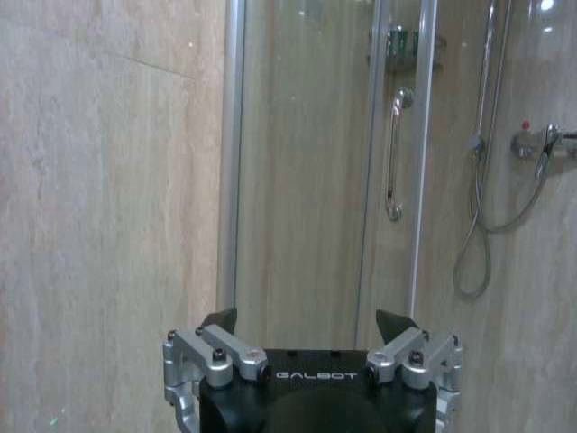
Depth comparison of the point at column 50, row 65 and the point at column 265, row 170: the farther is the point at column 265, row 170.
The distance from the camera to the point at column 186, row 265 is 68 cm.
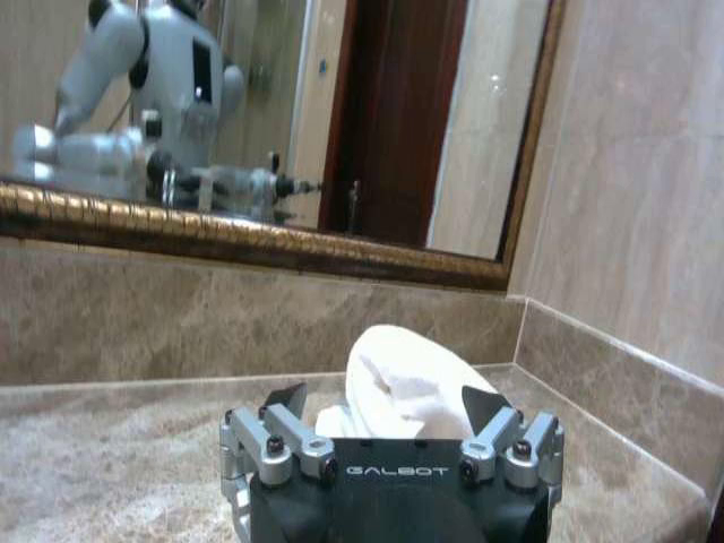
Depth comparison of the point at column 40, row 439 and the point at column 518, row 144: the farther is the point at column 518, row 144.
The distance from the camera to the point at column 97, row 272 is 39 cm.
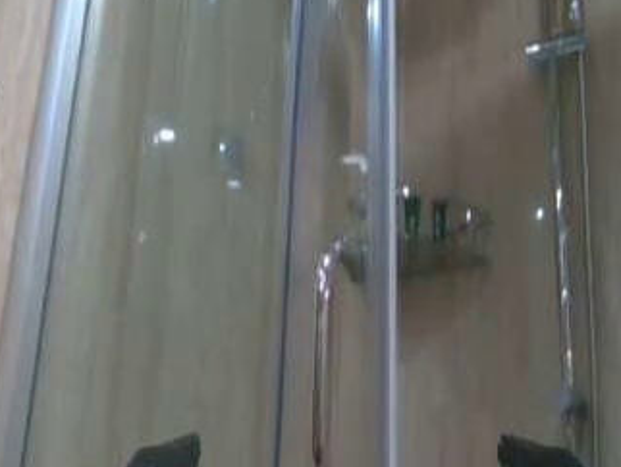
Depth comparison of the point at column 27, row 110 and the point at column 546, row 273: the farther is the point at column 546, row 273.
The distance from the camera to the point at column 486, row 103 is 135 cm.
